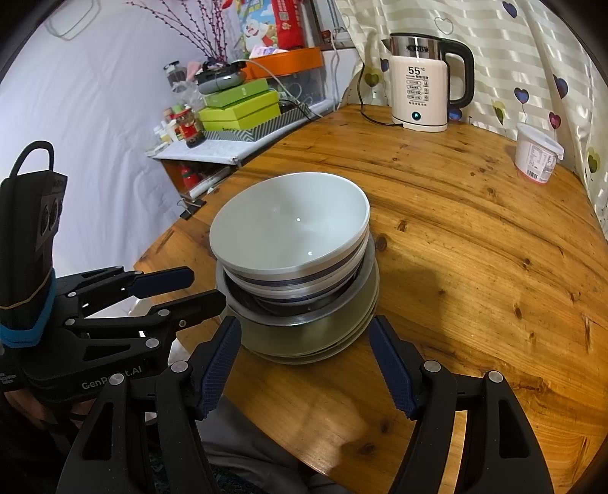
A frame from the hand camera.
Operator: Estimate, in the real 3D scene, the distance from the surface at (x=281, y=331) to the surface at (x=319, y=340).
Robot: approx 2.8 cm
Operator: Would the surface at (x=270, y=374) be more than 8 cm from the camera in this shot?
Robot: Yes.
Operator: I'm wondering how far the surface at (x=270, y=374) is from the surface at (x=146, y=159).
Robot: Somewhere around 112.7 cm.
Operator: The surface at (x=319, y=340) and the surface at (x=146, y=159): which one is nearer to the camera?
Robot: Looks like the surface at (x=319, y=340).
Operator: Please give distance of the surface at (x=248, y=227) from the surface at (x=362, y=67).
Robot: The distance is about 61.3 cm.
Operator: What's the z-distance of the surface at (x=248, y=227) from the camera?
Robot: Estimated at 18.6 cm.
